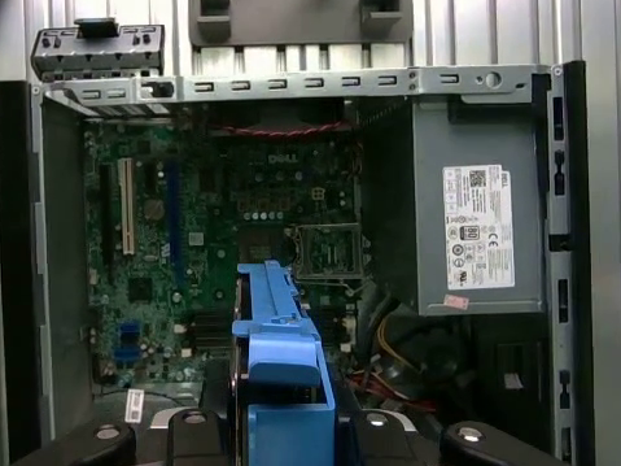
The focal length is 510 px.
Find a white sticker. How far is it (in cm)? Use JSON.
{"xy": [476, 190], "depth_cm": 32.1}
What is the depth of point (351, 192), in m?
0.462
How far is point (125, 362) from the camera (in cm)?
46.3
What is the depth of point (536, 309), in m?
0.321
